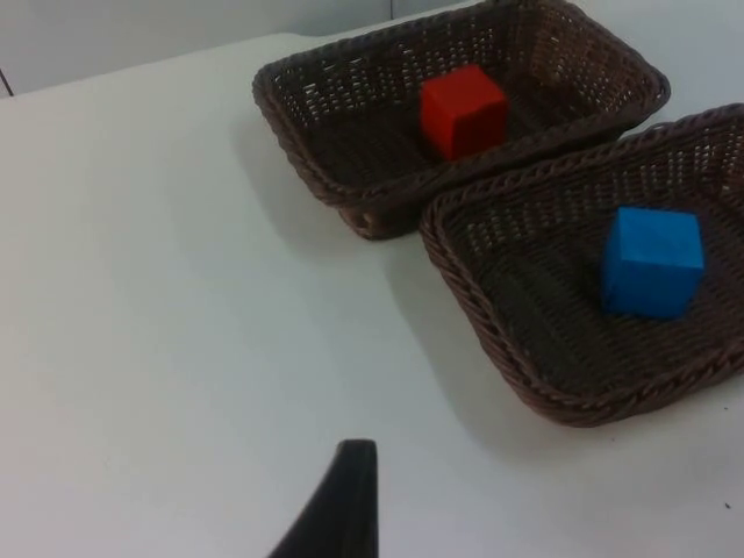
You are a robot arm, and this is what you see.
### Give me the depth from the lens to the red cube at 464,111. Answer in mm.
537 mm.

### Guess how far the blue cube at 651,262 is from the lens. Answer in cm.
44 cm.

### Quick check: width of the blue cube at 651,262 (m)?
0.06 m.

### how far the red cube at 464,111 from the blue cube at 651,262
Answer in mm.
185 mm.

